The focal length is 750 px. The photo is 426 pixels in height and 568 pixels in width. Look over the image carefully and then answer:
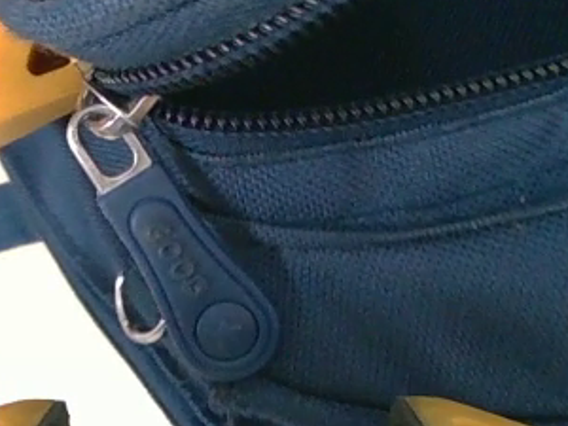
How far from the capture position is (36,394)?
24.1 cm

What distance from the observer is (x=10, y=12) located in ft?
0.29

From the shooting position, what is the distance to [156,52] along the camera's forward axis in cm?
7.7

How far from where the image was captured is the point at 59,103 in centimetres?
10.4

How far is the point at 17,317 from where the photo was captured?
0.24 m

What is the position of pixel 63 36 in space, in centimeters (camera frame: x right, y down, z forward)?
(-2.5, -2.0, 8.2)

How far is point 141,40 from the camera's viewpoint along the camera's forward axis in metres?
0.08

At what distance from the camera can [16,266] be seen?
9.68 inches

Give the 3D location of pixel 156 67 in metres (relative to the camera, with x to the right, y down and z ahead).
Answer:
(-0.014, -0.016, 0.081)

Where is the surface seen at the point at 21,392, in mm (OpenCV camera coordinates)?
(-86, 59, 243)

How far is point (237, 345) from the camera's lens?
0.10 meters

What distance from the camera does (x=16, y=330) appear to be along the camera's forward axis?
0.803ft
